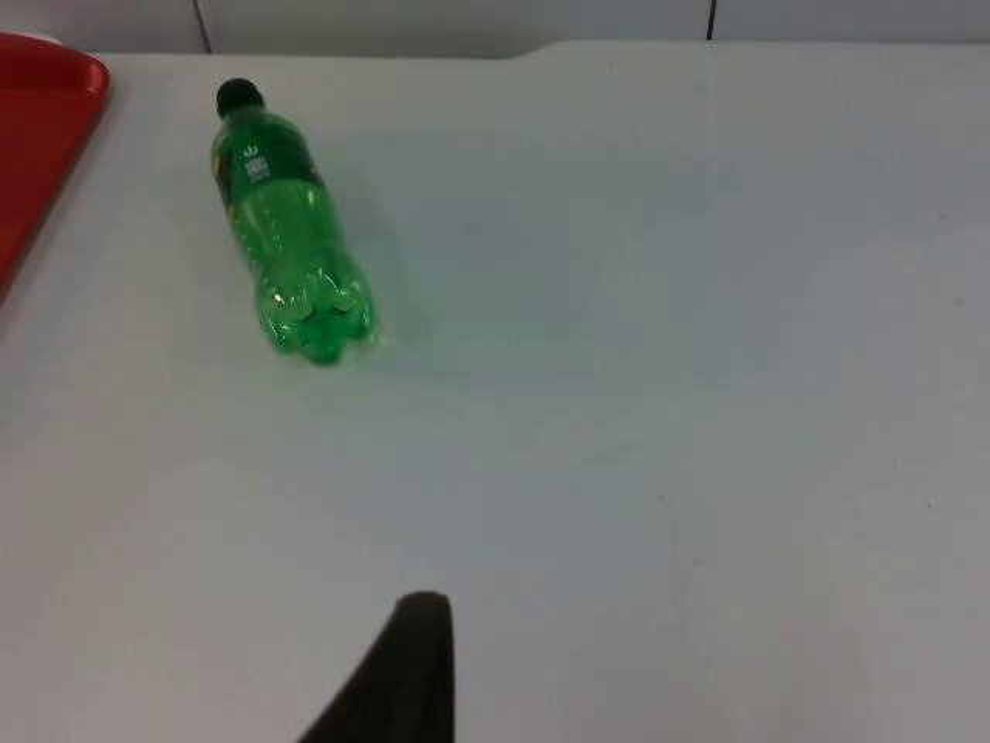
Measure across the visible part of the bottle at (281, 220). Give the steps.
Physical size ≈ 5.8 cm
Opposite edges: (236, 240), (330, 200)
Size in the image = sqrt((330 - 236)^2 + (240 - 200)^2) = 102 px
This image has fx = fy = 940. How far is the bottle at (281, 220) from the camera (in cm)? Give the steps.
Depth = focal length * physical size / size in the image = 940 * 5.8 / 102 = 53.5 cm
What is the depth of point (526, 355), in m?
0.53
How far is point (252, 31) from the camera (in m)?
0.76
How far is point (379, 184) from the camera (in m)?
0.63
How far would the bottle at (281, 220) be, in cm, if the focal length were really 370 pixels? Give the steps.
Depth = focal length * physical size / size in the image = 370 * 5.8 / 102 = 21.0 cm
